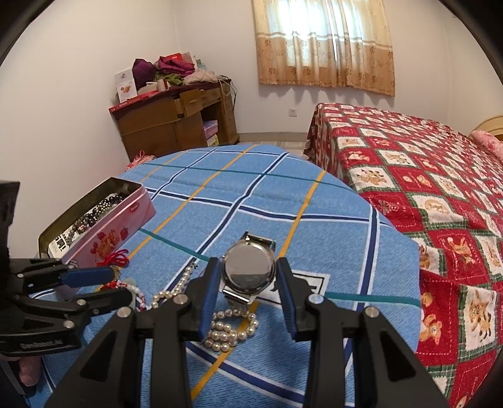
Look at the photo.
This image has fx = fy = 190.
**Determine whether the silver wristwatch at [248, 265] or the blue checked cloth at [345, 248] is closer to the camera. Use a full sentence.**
Of the silver wristwatch at [248, 265] and the blue checked cloth at [345, 248], the one in front from the camera's view is the silver wristwatch.

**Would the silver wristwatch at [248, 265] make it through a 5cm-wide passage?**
yes

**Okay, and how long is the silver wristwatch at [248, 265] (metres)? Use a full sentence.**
From one end to the other, the silver wristwatch at [248, 265] is roughly 0.048m.

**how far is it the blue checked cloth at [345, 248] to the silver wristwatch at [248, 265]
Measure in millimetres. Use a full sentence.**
The straight-line distance between the blue checked cloth at [345, 248] and the silver wristwatch at [248, 265] is 88mm.

